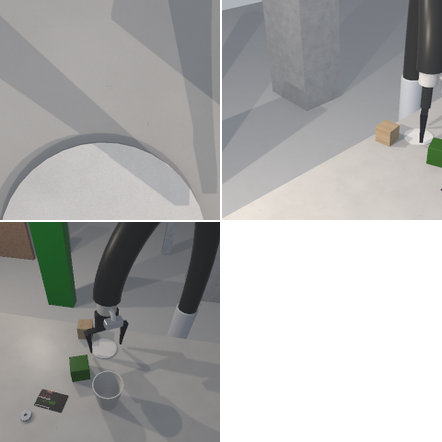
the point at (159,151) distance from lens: 16.9 cm.
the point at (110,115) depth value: 16.8 cm.
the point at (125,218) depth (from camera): 16.4 cm.
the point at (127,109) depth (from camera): 16.8 cm.
